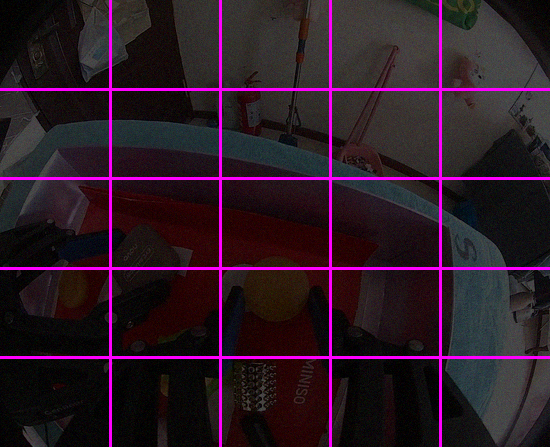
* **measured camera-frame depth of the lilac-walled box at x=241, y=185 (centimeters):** 10.6
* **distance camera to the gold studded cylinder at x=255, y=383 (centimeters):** 9.2
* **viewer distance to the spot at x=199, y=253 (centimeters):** 13.9
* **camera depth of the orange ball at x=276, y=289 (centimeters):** 11.4
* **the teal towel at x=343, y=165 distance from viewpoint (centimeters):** 18.0
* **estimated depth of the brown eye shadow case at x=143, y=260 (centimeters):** 11.8
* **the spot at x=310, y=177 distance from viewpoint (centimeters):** 9.1
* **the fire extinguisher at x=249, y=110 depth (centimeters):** 93.5
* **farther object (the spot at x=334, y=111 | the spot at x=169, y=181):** spot at x=334, y=111
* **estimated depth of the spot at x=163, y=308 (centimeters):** 12.5
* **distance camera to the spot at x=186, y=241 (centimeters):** 14.1
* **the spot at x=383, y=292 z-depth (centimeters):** 13.3
